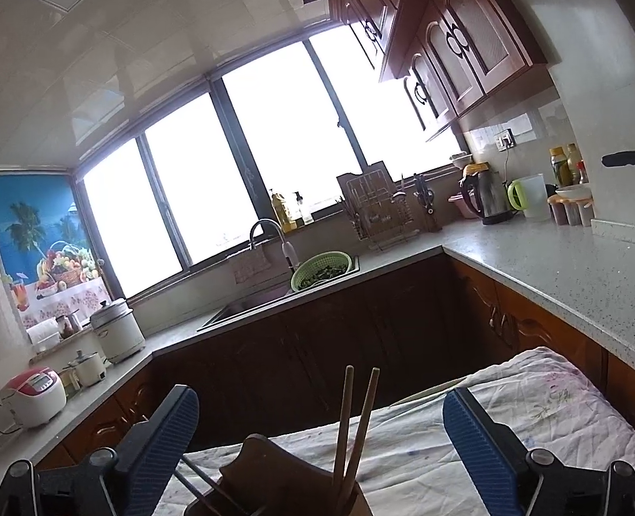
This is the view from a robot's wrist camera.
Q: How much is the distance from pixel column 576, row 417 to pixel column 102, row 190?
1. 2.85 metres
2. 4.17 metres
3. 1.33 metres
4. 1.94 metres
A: 1. 2.85 metres
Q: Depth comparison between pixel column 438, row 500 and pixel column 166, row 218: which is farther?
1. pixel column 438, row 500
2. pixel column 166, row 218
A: 2. pixel column 166, row 218
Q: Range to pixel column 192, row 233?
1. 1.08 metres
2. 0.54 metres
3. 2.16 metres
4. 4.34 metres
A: 3. 2.16 metres
